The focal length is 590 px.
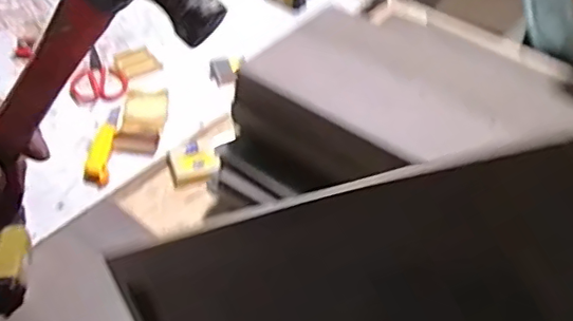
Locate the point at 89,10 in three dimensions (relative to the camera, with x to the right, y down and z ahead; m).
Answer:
(-0.086, -0.066, 0.260)

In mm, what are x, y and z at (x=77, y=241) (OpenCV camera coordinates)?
(-280, 108, 798)

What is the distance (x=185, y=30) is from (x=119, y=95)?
810 mm

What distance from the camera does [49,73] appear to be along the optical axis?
27.9cm

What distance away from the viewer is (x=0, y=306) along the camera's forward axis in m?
0.716

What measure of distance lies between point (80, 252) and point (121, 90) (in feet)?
1.154

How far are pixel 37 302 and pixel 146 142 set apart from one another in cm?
30.7

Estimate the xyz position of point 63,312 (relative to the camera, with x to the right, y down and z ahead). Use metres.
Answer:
(-0.270, 0.184, 0.720)

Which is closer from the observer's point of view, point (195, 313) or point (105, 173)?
point (195, 313)

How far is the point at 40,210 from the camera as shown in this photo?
32.73 inches

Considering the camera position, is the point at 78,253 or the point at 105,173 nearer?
the point at 78,253

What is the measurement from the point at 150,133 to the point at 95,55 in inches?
10.11

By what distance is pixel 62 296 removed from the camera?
28.78 inches

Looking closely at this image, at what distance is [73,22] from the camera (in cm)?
26.5

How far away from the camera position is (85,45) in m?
0.275

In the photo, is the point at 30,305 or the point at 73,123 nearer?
the point at 30,305

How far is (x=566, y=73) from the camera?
1.167 metres

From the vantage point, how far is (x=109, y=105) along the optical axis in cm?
100.8

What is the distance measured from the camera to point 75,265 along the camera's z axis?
762 mm

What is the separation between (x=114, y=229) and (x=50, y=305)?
137 mm

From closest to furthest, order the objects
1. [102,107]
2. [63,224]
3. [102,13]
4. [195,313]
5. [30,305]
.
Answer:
[102,13] → [195,313] → [30,305] → [63,224] → [102,107]

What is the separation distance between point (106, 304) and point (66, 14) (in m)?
0.537

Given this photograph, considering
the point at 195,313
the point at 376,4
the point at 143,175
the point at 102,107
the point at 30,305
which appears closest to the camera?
the point at 195,313
